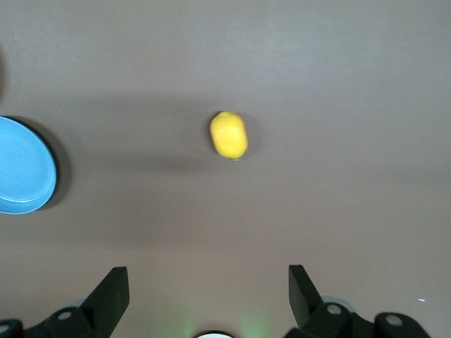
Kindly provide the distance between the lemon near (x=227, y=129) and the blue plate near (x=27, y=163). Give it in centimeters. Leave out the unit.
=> 40.2
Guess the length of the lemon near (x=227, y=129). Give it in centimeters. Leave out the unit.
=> 8.5
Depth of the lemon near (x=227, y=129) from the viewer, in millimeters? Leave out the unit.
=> 469
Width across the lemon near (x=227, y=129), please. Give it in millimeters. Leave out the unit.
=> 59
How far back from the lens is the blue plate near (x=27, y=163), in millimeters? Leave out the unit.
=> 529
